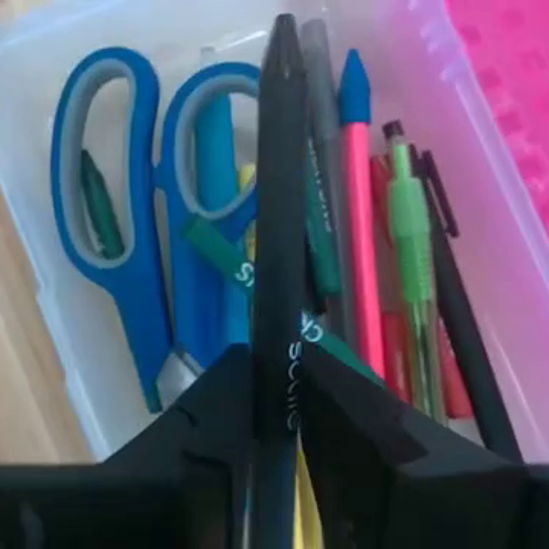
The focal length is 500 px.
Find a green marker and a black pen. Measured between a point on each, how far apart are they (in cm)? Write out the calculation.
Green marker: at (104, 221), depth ~ 15.6 cm
Black pen: at (282, 130), depth ~ 9.1 cm
Difference across the image ~ 5.0 cm
Depth difference = 15.6 - 9.1 = 6.5 cm
Distance = sqrt(difference across the image**2 + depth difference**2) = sqrt(5.0**2 + 6.5**2) = 8.2 cm
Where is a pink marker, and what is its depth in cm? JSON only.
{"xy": [354, 83], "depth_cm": 16.0}
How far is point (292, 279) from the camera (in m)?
0.093
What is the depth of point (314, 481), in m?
0.090
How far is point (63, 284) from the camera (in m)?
0.143
